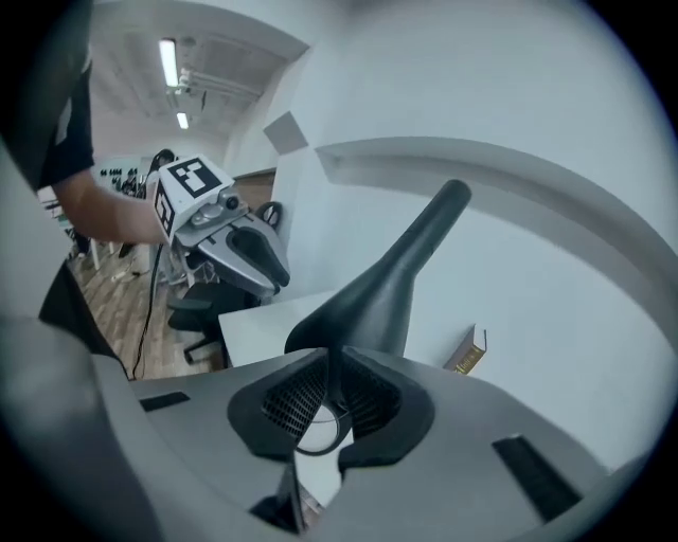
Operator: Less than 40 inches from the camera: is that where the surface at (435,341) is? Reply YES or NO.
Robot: YES
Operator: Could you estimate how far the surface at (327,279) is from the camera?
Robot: About 37.4 inches from the camera.
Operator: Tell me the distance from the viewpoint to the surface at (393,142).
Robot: About 18.6 inches from the camera.
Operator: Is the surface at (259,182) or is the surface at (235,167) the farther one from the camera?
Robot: The surface at (235,167) is further.
